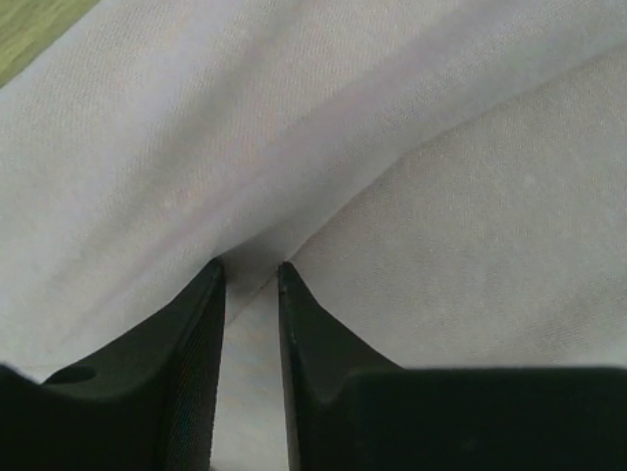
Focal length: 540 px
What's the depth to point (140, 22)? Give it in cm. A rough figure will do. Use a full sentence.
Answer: Point (140, 22) is at a depth of 14 cm.
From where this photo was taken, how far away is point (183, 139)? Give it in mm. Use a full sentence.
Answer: Seen from the camera, point (183, 139) lies at a depth of 150 mm.
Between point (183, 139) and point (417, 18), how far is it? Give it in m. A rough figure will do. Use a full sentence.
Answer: Between point (417, 18) and point (183, 139), the distance is 0.07 m.
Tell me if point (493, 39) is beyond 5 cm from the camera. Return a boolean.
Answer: true
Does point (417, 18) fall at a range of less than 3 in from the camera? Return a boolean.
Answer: false
